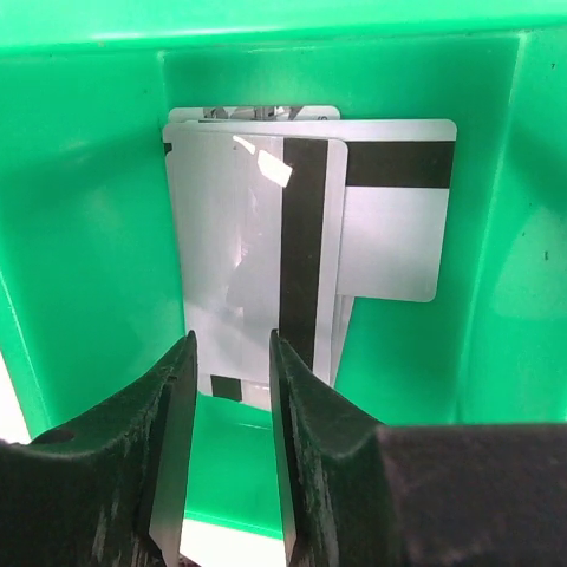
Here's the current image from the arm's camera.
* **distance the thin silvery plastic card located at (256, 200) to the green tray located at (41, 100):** 6.6 cm
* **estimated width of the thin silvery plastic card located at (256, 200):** 5.3 cm
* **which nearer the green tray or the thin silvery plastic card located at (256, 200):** the green tray
